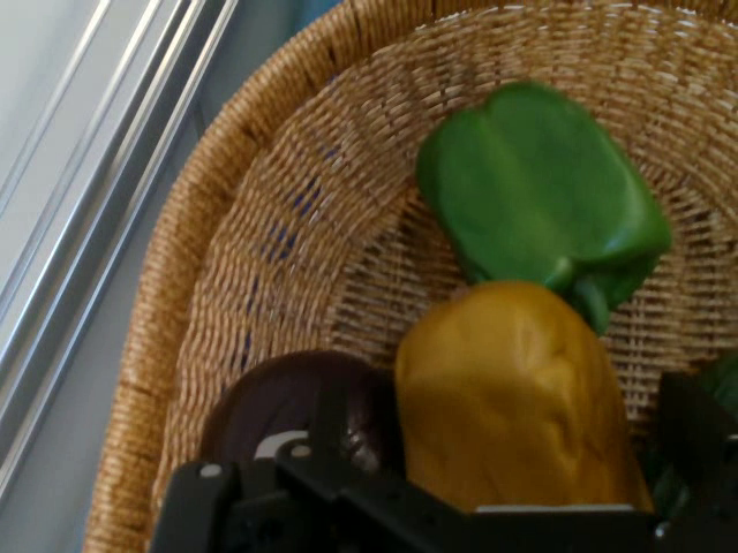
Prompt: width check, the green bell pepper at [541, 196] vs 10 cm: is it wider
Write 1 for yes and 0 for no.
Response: 0

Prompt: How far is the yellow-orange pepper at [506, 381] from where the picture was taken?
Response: ~17.6 cm

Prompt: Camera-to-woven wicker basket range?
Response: ~24.1 cm

